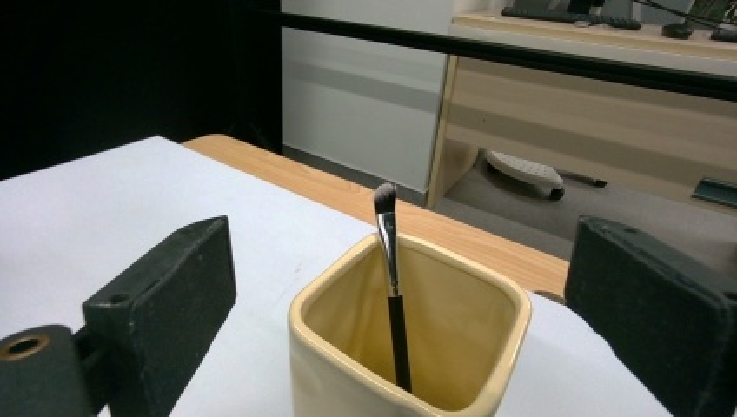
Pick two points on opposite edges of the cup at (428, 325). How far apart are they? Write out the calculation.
Real size ~ 8.9 cm
Edge pixels: (289, 325), (525, 325)
Apparent size = 525 - 289 = 236 px
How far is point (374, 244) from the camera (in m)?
0.184
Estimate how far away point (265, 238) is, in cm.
35.8
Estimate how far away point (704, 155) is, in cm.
101.6
